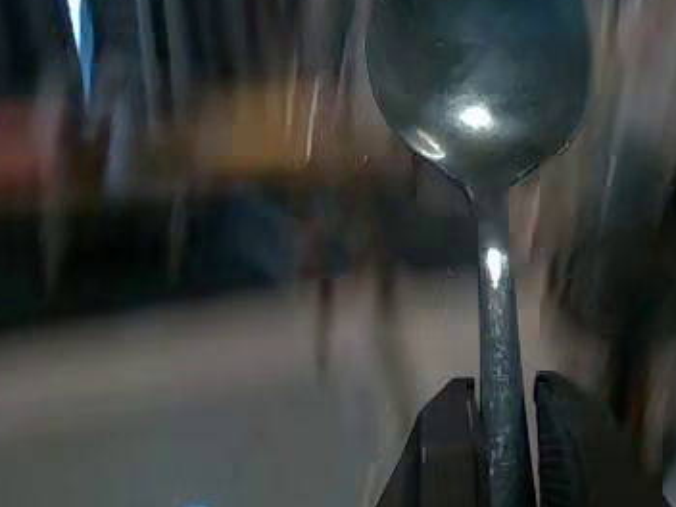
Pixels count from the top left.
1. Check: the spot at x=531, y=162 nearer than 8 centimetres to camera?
nope
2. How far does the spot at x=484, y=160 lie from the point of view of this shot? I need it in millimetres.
approximately 127 millimetres
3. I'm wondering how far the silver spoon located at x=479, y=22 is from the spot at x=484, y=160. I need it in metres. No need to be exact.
approximately 0.02 metres
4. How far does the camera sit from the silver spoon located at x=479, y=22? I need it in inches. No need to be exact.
approximately 5 inches
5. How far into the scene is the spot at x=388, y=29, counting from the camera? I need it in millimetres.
approximately 136 millimetres
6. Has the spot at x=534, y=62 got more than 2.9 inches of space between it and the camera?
yep
